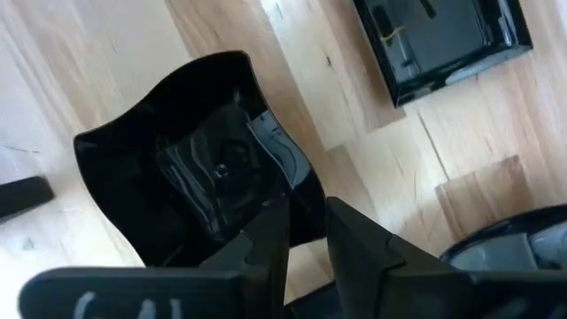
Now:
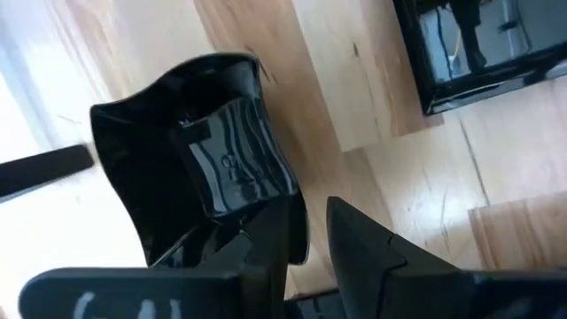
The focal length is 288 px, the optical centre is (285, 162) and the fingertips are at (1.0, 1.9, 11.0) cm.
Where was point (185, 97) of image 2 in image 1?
[176, 108]
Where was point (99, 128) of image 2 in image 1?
[84, 157]
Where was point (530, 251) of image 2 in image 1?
[484, 215]
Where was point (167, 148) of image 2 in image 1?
[151, 170]
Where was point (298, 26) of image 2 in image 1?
[277, 42]
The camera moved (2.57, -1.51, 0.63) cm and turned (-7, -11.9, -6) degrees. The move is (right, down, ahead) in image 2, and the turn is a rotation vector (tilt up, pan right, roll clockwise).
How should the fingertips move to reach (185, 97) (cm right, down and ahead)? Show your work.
Match in image 1: (176, 108)
Lens distortion: small
With the camera's turn undone = (176, 108) rotated by (7, 11.9, 6) degrees = (246, 66)
Disparity in x = 246 - 185 = 61 px
Pixels from centre = 246 - 285 = -39 px
Depth = (focal length · move right - pixels from centre · move ahead) / disparity = (288 · 2.57 - (-39) · 0.63) / 61 = (740.16 - (-24.57)) / 61 = 764.73 / 61 = 12.5 cm
Right of the camera = (x - centre x) · depth / focal length = (185 - 285) · 12.5 / 288 = -4.3 cm
Down from the camera = (y - centre y) · depth / focal length = (97 - 162) · 12.5 / 288 = -2.8 cm
Offset = (right, down, depth) - fingertips = (-4.3, -2.8, 12.5) - (1.0, 1.9, 11.0) = (-5.3, -4.7, 1.5) cm
Between the fingers? no
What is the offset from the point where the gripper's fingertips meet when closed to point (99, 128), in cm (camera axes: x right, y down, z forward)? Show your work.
Match in image 1: (84, 157)
Lens distortion: small
With the camera's turn undone = (84, 157) rotated by (7, 11.9, 6) degrees = (164, 108)
Disparity in x = 164 - 99 = 65 px
Pixels from centre = 164 - 285 = -121 px
Depth = (focal length · move right - pixels from centre · move ahead) / disparity = (288 · 2.57 - (-121) · 0.63) / 65 = (740.16 - (-76.23)) / 65 = 816.39 / 65 = 12.6 cm
Right of the camera = (x - centre x) · depth / focal length = (99 - 285) · 12.6 / 288 = -8.1 cm
Down from the camera = (y - centre y) · depth / focal length = (128 - 162) · 12.6 / 288 = -1.5 cm
Offset = (right, down, depth) - fingertips = (-8.1, -1.5, 12.6) - (1.0, 1.9, 11.0) = (-9.1, -3.4, 1.6) cm
Between the fingers? no
